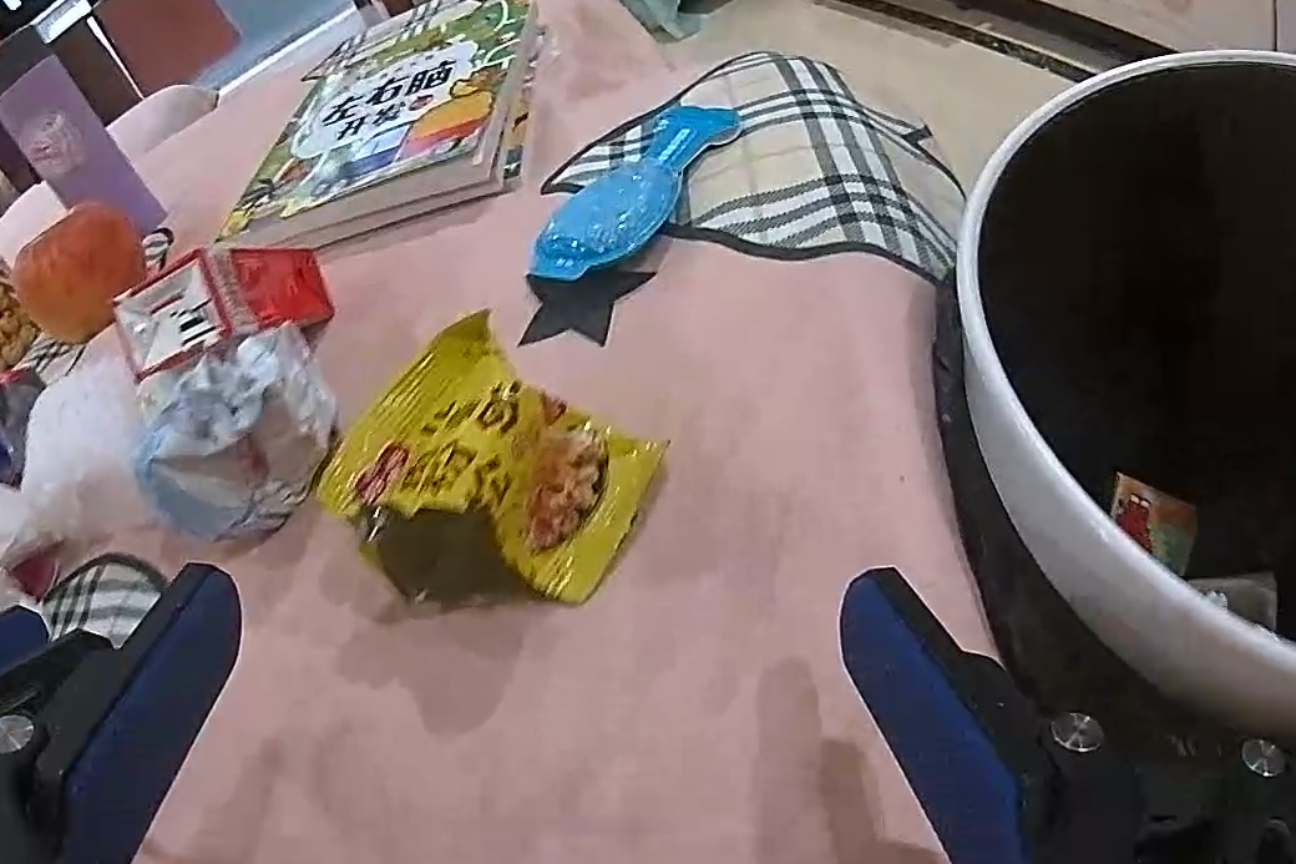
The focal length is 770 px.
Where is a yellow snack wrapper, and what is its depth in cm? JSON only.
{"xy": [474, 486], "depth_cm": 15.1}
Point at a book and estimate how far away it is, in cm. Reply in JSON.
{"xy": [398, 131], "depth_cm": 36.0}
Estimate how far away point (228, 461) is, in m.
0.208
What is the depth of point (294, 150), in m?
0.408
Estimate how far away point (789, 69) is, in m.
0.310
